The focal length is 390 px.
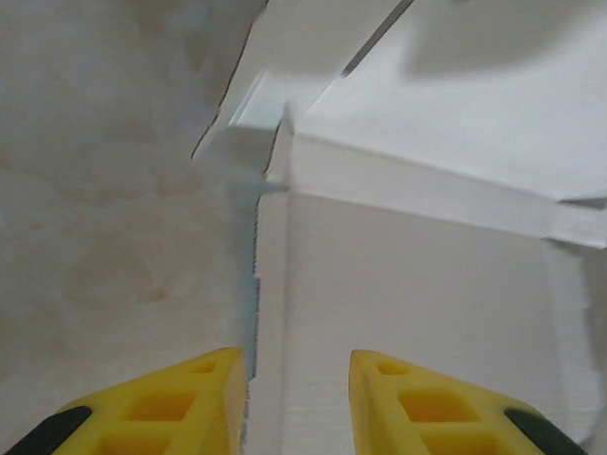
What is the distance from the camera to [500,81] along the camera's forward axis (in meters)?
0.152

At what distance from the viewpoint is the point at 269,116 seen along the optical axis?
0.182 metres

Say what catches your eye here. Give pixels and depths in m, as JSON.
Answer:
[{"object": "box", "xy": [420, 293], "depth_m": 0.213}]

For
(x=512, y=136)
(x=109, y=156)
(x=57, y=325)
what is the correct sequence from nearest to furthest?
1. (x=57, y=325)
2. (x=109, y=156)
3. (x=512, y=136)

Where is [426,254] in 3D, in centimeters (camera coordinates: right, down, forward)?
(6.9, 1.5, 22.1)

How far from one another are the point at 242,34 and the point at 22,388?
0.182 metres

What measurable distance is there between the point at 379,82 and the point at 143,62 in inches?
4.18

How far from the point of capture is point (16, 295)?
135 millimetres

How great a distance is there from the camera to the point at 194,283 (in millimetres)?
163

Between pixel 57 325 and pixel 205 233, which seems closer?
pixel 57 325

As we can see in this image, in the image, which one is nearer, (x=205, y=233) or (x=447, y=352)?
(x=205, y=233)

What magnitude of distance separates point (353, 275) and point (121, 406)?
14.4 centimetres

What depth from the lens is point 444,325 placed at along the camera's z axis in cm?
21.4

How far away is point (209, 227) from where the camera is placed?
171mm

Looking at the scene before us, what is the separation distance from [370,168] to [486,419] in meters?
0.168

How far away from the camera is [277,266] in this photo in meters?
0.180

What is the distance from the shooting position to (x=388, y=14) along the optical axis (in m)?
0.122

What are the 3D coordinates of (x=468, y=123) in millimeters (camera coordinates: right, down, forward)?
(76, -48, 183)
